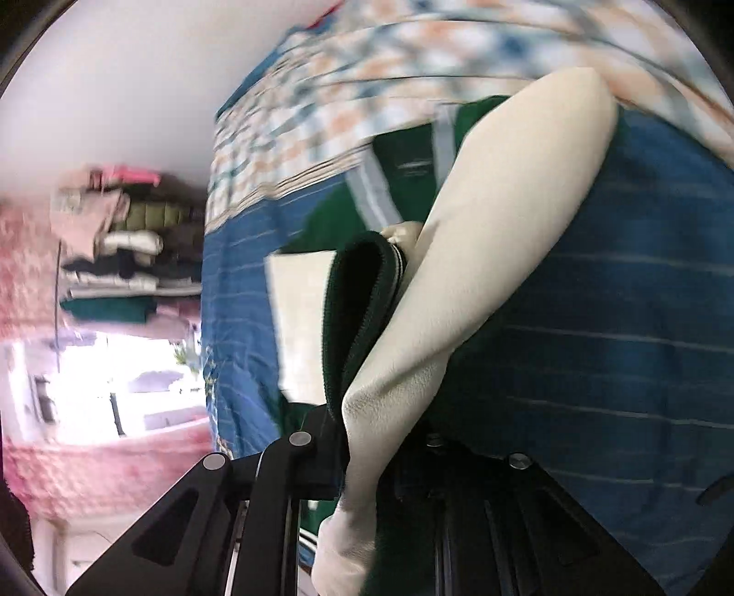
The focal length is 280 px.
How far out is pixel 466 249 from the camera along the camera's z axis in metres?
0.071

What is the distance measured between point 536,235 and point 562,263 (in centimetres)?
5.9

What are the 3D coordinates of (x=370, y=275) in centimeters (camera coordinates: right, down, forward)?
(0.1, -1.2, 9.6)

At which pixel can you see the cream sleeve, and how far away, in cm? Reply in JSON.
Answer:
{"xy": [482, 239], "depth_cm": 6.9}

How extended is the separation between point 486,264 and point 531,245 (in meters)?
0.015

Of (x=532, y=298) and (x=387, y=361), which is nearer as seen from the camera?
(x=387, y=361)

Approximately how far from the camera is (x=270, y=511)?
0.048m

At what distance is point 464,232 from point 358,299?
0.042m

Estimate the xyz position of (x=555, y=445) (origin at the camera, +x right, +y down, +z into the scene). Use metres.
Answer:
(0.095, 0.069, 0.105)

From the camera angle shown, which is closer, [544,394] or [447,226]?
[447,226]

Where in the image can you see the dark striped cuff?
[363, 294]

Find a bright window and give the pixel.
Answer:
(115, 381)

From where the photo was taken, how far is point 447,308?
73 mm

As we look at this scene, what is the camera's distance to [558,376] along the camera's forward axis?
0.108 meters

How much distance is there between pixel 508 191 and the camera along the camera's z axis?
0.212 feet

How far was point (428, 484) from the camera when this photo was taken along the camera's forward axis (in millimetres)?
63

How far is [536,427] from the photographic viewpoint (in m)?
0.114

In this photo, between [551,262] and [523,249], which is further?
[551,262]

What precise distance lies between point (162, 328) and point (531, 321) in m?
1.923

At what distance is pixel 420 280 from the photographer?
0.263ft
